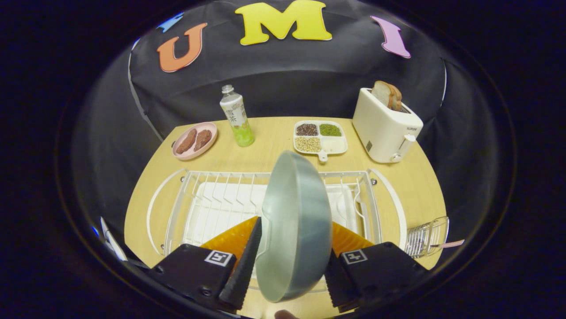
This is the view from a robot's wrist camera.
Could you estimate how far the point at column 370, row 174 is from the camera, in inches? 13.5 inches
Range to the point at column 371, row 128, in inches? 13.3 inches
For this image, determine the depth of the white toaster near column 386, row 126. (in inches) 10.5 inches
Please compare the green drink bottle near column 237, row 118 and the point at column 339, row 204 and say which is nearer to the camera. The point at column 339, row 204
